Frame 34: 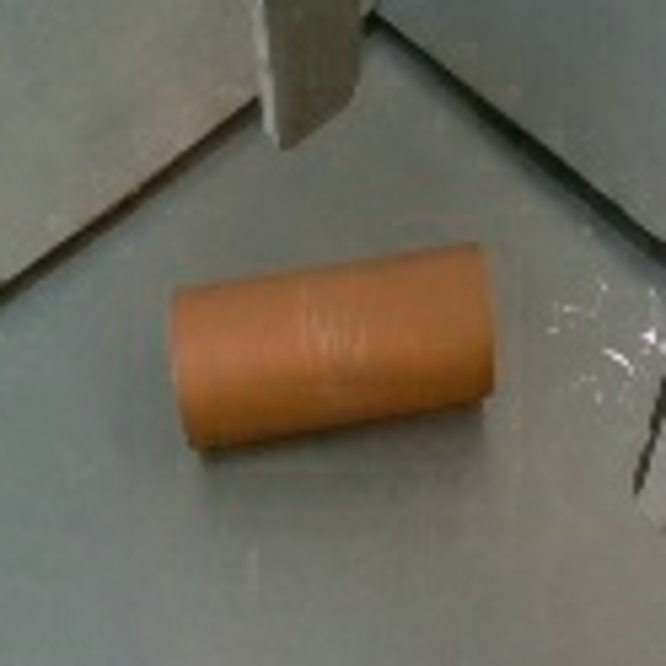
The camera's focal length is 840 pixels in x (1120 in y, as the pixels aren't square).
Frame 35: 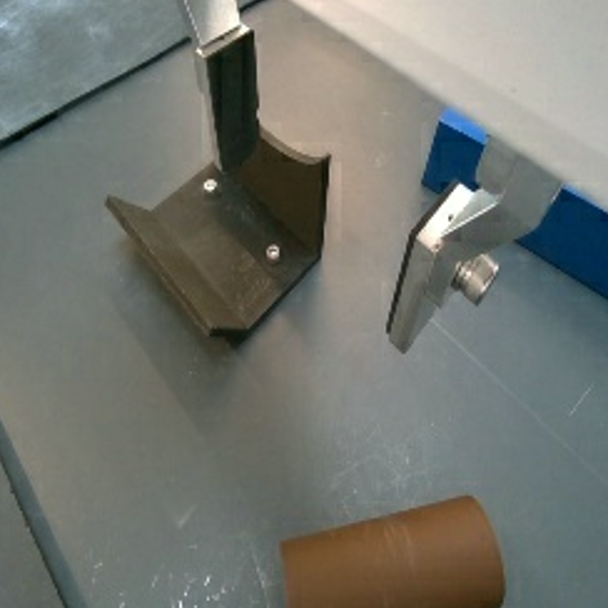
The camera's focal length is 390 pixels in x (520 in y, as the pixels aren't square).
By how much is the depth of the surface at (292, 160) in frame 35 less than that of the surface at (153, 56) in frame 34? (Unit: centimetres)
9.0

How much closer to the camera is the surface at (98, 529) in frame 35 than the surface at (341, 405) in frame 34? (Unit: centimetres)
5.6

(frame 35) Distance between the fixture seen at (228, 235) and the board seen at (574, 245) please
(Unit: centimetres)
25.9

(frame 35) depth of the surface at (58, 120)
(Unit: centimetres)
36.6

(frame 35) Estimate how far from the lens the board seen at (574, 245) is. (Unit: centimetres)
29.0

